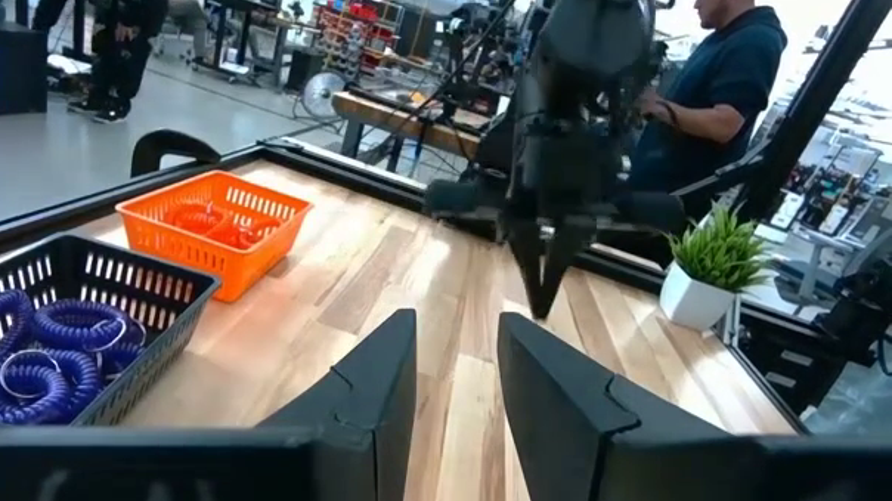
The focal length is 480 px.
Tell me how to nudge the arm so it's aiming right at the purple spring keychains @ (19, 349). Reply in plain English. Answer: 24.0cm left and 8.8cm down should do it.
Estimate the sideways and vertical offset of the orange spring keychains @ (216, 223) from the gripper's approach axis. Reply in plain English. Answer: Move the gripper 21.6cm left and 7.8cm down.
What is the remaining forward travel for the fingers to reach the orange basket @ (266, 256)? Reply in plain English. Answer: 30.3cm or so.
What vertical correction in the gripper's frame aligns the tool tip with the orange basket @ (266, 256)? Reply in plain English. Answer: Move the gripper 9.3cm down.
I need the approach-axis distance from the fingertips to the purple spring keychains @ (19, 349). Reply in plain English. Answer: That'd be 13.6cm.
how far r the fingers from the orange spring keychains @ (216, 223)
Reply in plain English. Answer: It measures 42.3cm.
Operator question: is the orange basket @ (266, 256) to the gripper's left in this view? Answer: Yes
